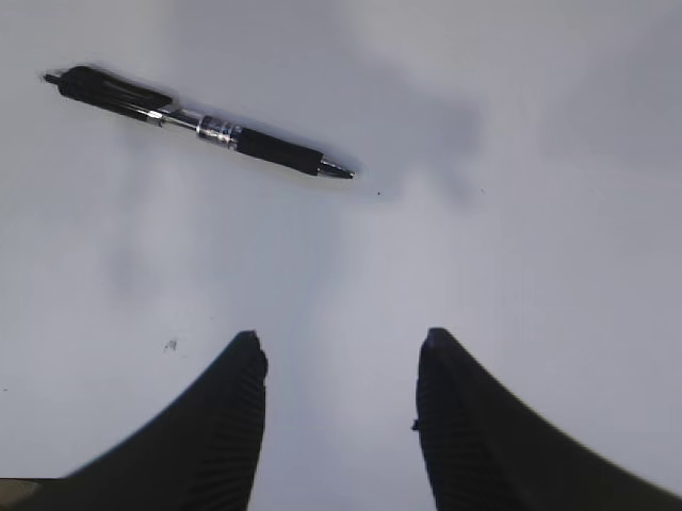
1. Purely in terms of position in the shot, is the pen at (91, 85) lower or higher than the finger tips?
The pen at (91, 85) is higher in the shot.
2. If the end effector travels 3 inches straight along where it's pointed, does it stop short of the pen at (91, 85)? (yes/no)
Yes
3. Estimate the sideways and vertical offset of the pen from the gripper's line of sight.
4.3 inches to the left and 1.4 inches up in the gripper's frame.
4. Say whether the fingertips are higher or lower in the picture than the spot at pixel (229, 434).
In the picture, the fingertips appear higher than the spot at pixel (229, 434).
